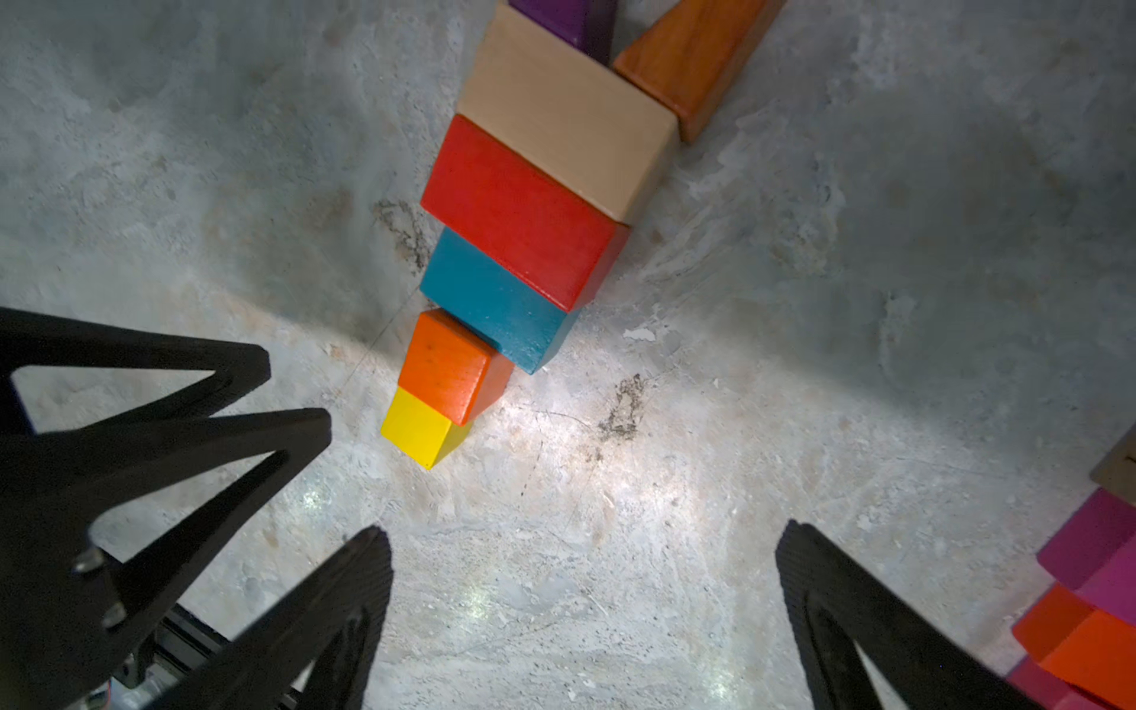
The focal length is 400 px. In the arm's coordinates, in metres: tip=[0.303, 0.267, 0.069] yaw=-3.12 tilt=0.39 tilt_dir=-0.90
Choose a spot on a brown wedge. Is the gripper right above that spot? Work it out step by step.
Brown wedge: at (694, 54)
Spot straight below the gripper: (618, 464)
Gap right in the picture ≈ 0.021 m
Gap up in the picture ≈ 0.121 m
Picture right, in the arm's axes = (cos(yaw), sin(yaw)) = (cos(-3.12), sin(-3.12)) = (-1.000, -0.022)
Picture up, in the arm's axes = (-sin(yaw), cos(yaw)) = (0.022, -1.000)
Move = gap right × picture right + gap up × picture up = 0.021 × (-1.000, -0.022) + 0.121 × (0.022, -1.000) = (-0.018, -0.121) m
New position = tip + move = (0.303, 0.267) + (-0.018, -0.121) = (0.285, 0.146) m
Distance to move = √((-0.018)² + (-0.121)²) = 0.122 m
Lined up (within 0.02 m)? 0.122 ≥ 0.02, so no
